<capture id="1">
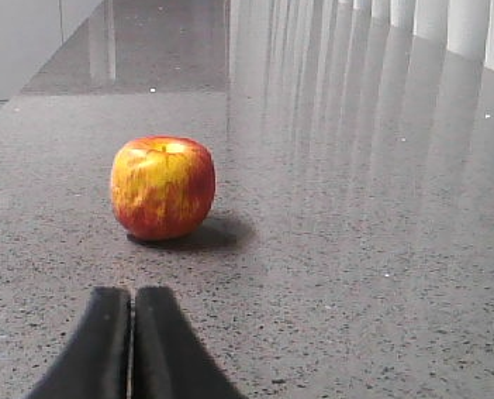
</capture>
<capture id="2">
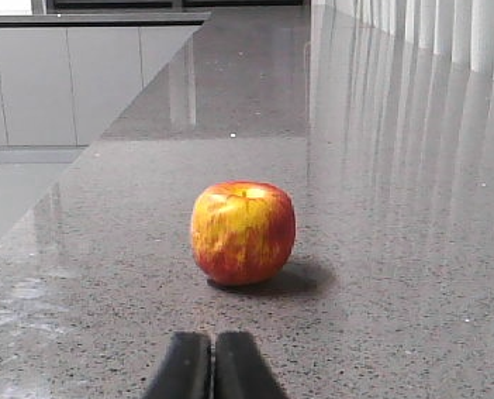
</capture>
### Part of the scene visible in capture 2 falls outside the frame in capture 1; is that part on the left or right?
left

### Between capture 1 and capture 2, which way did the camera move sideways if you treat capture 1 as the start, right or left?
left

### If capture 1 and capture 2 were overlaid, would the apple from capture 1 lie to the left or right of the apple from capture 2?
left

